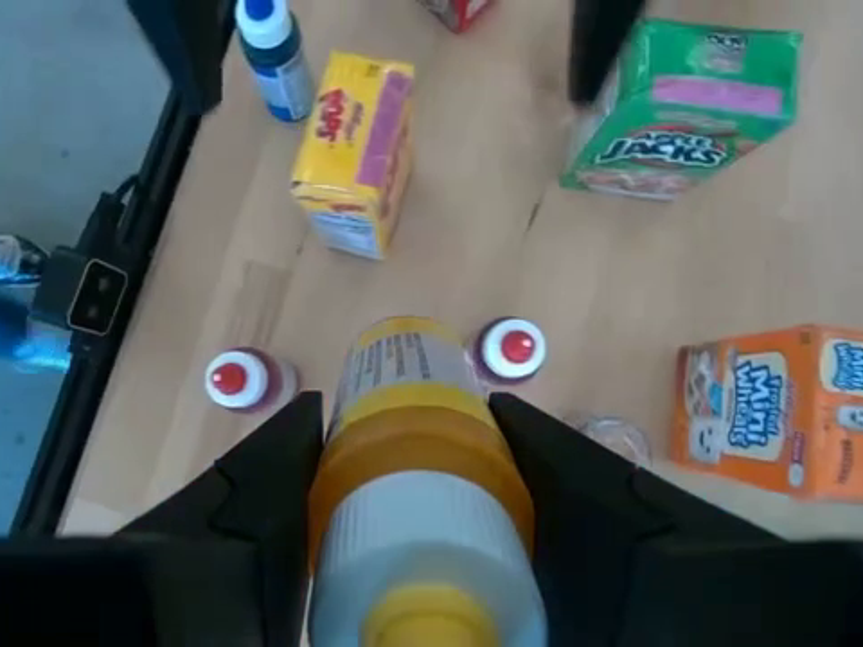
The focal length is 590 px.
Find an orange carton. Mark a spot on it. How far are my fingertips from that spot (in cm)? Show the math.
Where the fingertips would meet: at (411, 419), depth ~ 10.9 cm
Orange carton: at (790, 414), depth ~ 24.8 cm
Forward = object depth - fingertip depth = 24.8 - 10.9 = 13.9 cm
Right of the fingertips ~ 17.6 cm
Down from the fingertips ~ 2.2 cm
Straight-line distance = sqrt(forward**2 + right**2 + down**2) = sqrt(13.9**2 + 17.6**2 + 2.2**2) = 22.5 cm
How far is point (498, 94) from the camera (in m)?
0.39
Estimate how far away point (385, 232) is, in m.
0.33
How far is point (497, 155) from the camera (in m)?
0.38
